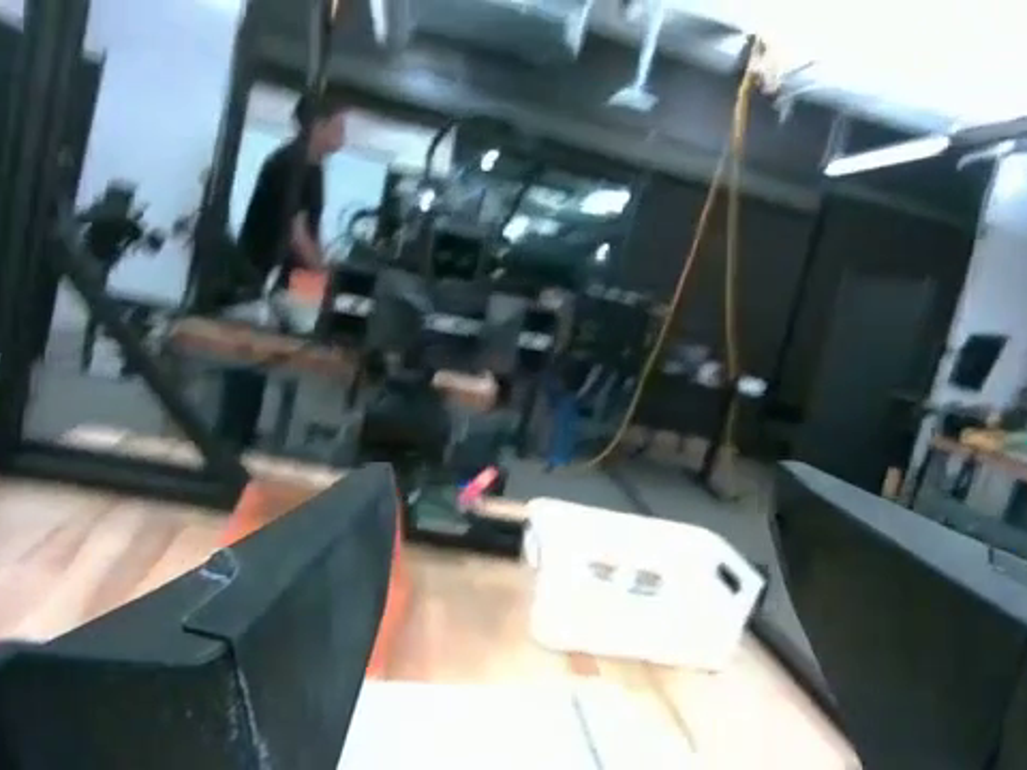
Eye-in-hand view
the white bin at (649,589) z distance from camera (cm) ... 62
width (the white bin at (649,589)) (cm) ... 18
